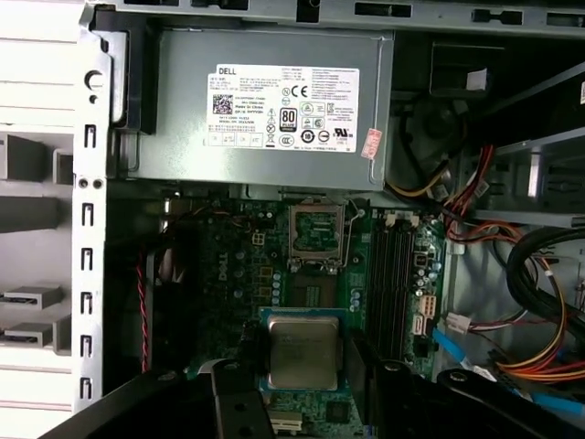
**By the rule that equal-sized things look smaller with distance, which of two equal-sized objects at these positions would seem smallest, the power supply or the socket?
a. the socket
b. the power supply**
a. the socket

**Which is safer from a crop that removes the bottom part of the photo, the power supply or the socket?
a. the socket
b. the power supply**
b. the power supply

